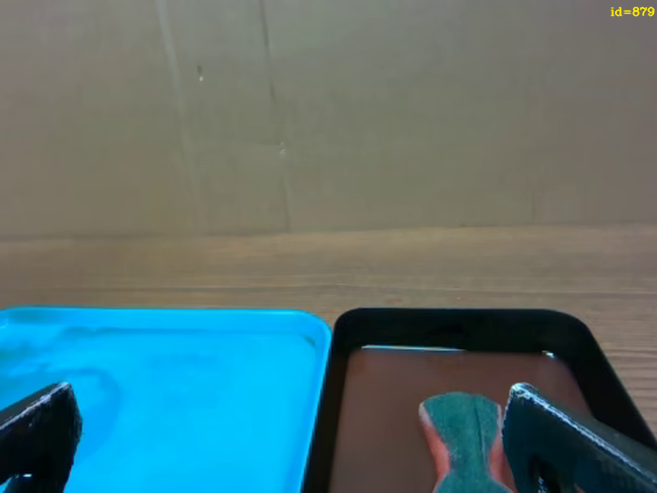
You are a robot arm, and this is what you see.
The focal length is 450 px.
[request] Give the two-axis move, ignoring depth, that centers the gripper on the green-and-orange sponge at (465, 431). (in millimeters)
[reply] right 108 millimeters; down 147 millimeters
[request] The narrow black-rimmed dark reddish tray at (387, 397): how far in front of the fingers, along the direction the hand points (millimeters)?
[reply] around 184 millimeters
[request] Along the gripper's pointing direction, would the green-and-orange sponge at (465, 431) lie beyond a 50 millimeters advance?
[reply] yes
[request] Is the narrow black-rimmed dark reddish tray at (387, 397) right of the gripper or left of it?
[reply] right
